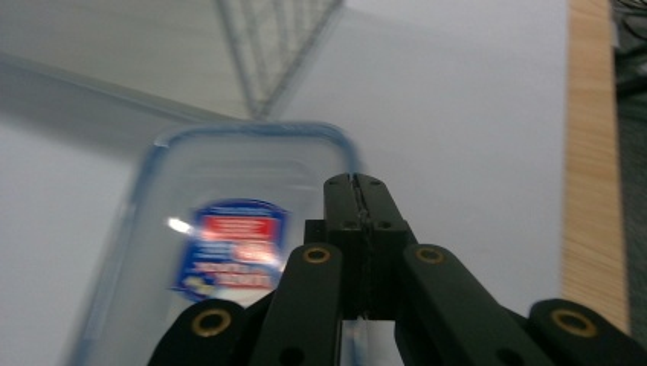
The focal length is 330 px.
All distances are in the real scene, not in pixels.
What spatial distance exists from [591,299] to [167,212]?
8.73 inches

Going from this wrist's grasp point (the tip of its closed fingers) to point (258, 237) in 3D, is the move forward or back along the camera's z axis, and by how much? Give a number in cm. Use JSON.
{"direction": "forward", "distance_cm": 6.4}

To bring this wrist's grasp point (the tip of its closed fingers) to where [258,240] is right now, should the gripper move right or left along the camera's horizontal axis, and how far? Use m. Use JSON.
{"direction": "left", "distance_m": 0.043}

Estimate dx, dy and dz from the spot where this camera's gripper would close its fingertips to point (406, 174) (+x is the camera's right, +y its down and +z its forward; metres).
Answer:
(0.040, -0.014, 0.080)

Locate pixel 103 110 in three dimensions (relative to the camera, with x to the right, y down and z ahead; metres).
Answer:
(-0.156, -0.052, 0.234)

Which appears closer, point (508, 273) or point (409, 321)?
point (409, 321)

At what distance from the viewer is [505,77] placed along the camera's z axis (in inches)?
8.95

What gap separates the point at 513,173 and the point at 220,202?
0.169m

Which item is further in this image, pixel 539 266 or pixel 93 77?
pixel 93 77

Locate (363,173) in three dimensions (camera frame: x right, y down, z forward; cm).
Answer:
(2.4, -0.6, 18.9)

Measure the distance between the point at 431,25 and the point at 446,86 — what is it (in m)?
0.064

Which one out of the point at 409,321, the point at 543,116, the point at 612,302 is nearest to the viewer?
the point at 409,321

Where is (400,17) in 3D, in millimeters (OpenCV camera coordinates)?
(62, -131, 260)

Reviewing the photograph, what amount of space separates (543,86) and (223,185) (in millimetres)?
220

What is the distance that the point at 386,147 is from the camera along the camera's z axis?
201mm

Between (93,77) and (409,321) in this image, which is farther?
(93,77)

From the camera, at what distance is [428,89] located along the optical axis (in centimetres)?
22.3

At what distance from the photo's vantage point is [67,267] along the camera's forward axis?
0.174 meters

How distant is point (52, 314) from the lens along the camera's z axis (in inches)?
6.35

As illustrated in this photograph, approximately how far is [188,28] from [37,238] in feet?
0.576

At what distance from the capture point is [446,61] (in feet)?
0.769

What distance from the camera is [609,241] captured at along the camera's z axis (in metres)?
0.170

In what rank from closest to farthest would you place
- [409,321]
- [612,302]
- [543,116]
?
1. [409,321]
2. [612,302]
3. [543,116]

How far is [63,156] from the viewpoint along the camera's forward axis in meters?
0.214

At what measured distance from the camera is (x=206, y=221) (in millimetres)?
183

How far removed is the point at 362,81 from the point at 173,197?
144 mm

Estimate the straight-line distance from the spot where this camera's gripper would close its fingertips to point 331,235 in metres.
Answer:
0.034
